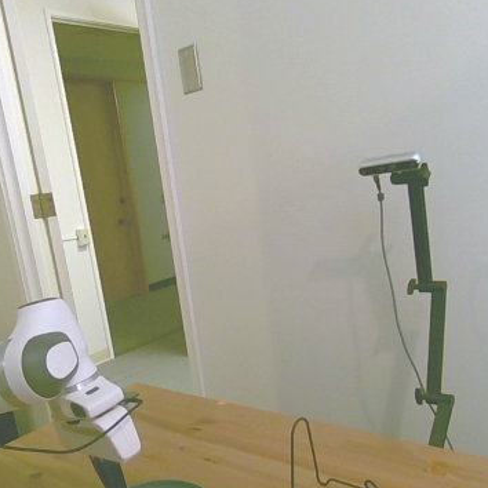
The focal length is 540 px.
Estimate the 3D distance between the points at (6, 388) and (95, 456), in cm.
22.0
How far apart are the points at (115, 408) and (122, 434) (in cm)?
4.0
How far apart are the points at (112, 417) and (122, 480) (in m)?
0.15
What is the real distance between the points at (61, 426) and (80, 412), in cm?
14.0
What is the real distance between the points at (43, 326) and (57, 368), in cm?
7.0
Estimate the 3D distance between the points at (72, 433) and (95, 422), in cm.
12.2
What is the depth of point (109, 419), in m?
0.77
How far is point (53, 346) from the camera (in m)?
0.72
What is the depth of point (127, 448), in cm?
78.0
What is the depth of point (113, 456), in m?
0.80
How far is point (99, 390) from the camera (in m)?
0.80
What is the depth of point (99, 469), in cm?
86.9
